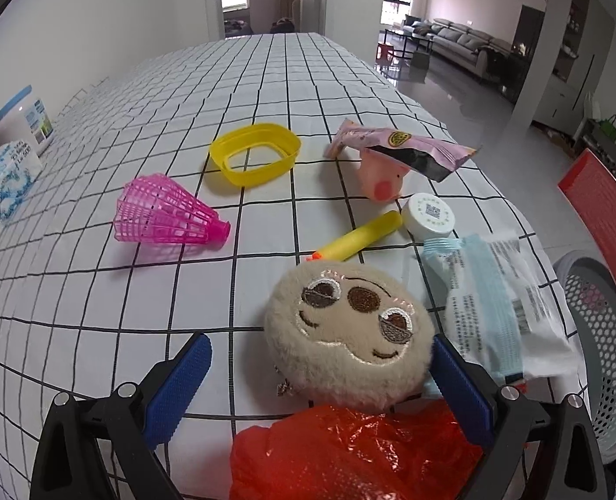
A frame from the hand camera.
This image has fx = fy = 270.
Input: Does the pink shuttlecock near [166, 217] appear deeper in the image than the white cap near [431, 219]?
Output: no
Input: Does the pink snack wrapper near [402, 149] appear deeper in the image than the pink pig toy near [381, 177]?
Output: no
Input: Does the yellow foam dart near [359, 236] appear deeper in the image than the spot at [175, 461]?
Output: yes
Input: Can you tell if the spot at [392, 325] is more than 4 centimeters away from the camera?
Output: yes
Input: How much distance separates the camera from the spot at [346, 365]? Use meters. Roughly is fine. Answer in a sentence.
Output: Relative to the camera, the spot at [346, 365] sits at a depth of 0.09 meters.
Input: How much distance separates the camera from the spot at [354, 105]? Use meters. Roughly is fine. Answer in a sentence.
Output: The spot at [354, 105] has a depth from the camera of 0.29 meters.
